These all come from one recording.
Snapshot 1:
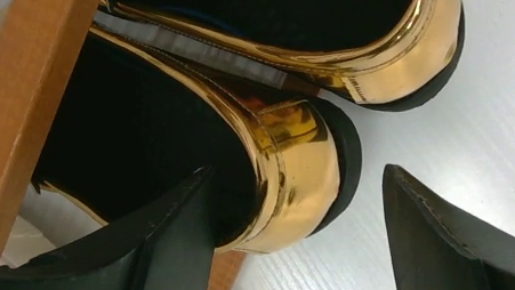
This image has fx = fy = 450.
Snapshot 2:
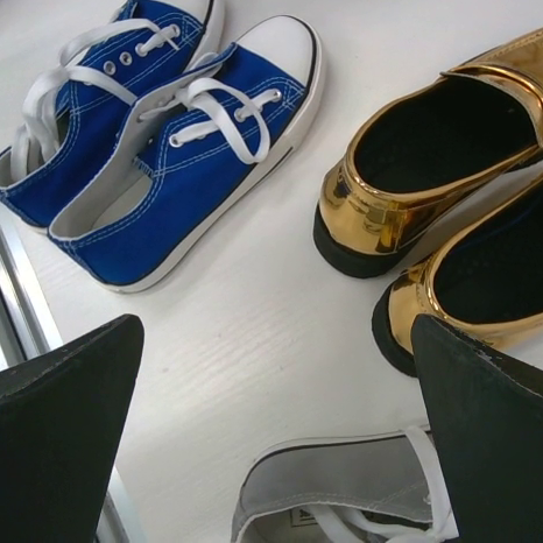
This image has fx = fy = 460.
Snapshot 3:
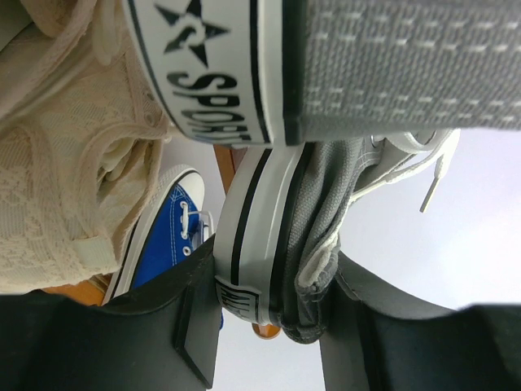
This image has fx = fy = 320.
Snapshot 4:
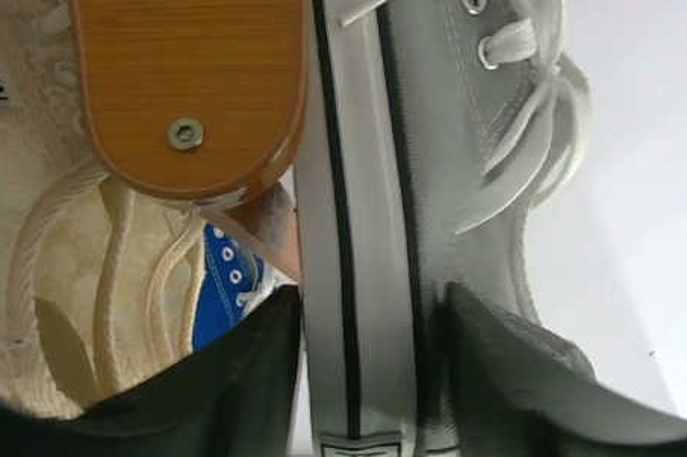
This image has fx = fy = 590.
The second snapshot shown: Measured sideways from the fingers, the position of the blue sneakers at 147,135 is 3.5 inches left.
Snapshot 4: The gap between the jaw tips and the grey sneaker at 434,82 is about 2.1 inches.
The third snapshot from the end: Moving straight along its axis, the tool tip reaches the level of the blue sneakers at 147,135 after 7.2 inches.
